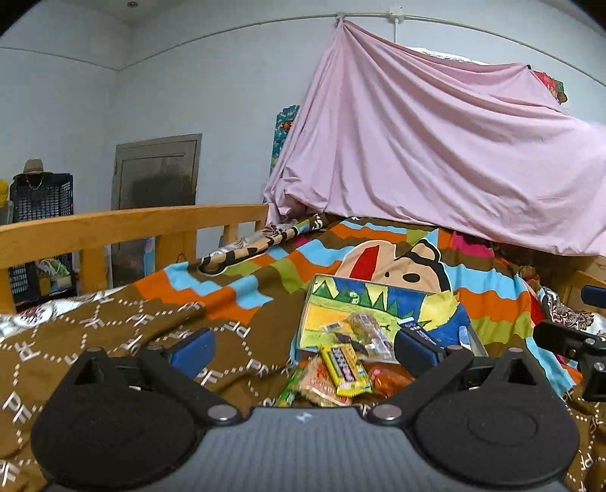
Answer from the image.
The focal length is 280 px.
Point (129, 260) is how far from the camera? In cm, please. Leave out the unit.
=> 179.2
Along the viewing direction, how far away is point (498, 109)? In cm, please. Leave out the unit.
=> 67.5
distance from camera to point (346, 106)? In cm, please. Leave out the unit.
=> 101.5
Which one is closer to the lens, point (460, 292) or point (405, 194), in this image?
=> point (460, 292)
From where the camera stands, is point (403, 278) or point (91, 273) closer?
=> point (91, 273)
Say how far point (403, 278) is from point (91, 273). In cm, please. Leave out the unit.
=> 66.8
Please give distance of point (129, 260) from point (498, 109). In cm, please. Leave out the unit.
=> 230.3
